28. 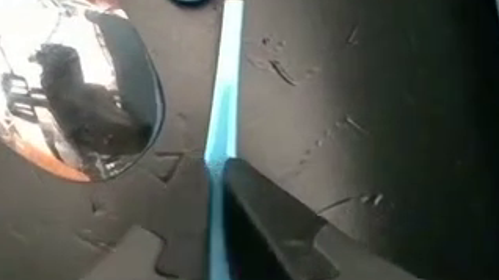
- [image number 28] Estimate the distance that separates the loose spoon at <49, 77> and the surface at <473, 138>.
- approx. 9.7 centimetres
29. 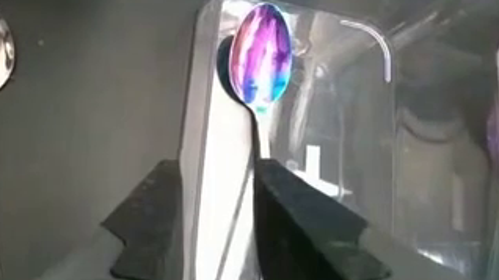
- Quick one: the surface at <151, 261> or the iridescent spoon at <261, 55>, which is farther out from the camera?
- the iridescent spoon at <261, 55>
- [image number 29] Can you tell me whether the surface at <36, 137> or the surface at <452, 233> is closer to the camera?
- the surface at <36, 137>
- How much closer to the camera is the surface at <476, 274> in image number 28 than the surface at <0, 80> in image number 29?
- 15.3 centimetres
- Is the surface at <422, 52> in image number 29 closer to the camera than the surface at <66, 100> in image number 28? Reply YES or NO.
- NO
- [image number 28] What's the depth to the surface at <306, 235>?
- approx. 7.6 centimetres
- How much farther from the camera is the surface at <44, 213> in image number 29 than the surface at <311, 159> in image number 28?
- 15.7 centimetres
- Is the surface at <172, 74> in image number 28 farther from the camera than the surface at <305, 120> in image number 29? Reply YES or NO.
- NO
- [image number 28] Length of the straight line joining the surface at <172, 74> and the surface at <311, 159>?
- approx. 3.7 centimetres
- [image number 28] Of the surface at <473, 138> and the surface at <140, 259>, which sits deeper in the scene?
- the surface at <473, 138>
